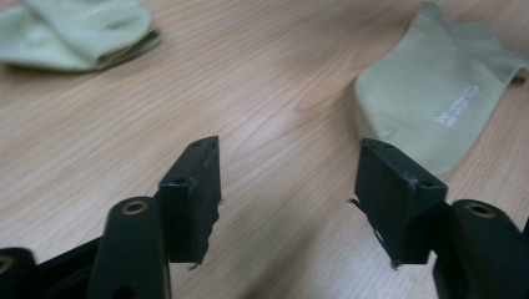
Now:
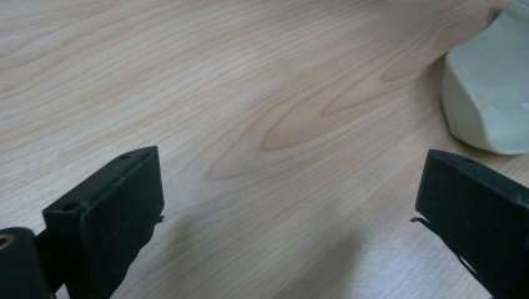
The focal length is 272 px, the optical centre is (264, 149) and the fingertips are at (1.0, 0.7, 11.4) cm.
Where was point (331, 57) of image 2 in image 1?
[243, 93]
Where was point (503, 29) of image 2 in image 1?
[413, 43]
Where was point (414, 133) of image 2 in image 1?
[331, 165]
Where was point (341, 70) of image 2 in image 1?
[254, 106]
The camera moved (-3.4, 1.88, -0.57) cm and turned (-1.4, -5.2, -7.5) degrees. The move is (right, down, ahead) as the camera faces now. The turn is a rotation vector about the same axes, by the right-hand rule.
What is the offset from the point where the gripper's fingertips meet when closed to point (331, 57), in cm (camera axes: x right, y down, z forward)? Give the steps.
Same point in image 1: (243, 93)
Lens distortion: small
Corrected for the turn = (243, 93) rotated by (1.4, 5.2, 7.5) degrees = (276, 85)
Parallax in x = 276 - 331 = -55 px
Pixels from centre = 276 - 264 = 12 px
Depth = (focal length × move right - pixels from centre × move ahead) / parallax = (272 × (-3.4) - 12 × (-0.57)) / (-55) = (-924.8 - (-6.84)) / (-55) = -917.96 / (-55) = 16.7 cm
Right of the camera = (x - centre x) × depth / focal length = (331 - 264) × 16.7 / 272 = 4.1 cm
Down from the camera = (y - centre y) × depth / focal length = (57 - 149) × 16.7 / 272 = -5.6 cm
Offset = (right, down, depth) - fingertips = (4.1, -5.6, 16.7) - (1.0, 0.7, 11.4) = (3.1, -6.3, 5.3) cm
Between the fingers? no
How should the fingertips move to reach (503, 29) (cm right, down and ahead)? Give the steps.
Same point in image 1: (413, 43)
Lens distortion: small
Corrected for the turn = (413, 43) rotated by (1.4, 5.2, 7.5) degrees = (463, 52)
Parallax in x = 463 - 503 = -40 px
Pixels from centre = 463 - 264 = 199 px
Depth = (focal length × move right - pixels from centre × move ahead) / parallax = (272 × (-3.4) - 199 × (-0.57)) / (-40) = (-924.8 - (-113.43)) / (-40) = -811.37 / (-40) = 20.3 cm
Right of the camera ≈ 18.0 cm
Down from the camera ≈ -9.1 cm
Offset = (right, down, depth) - fingertips = (18.0, -9.1, 20.3) - (1.0, 0.7, 11.4) = (17.0, -9.8, 8.9) cm
Between the fingers? no
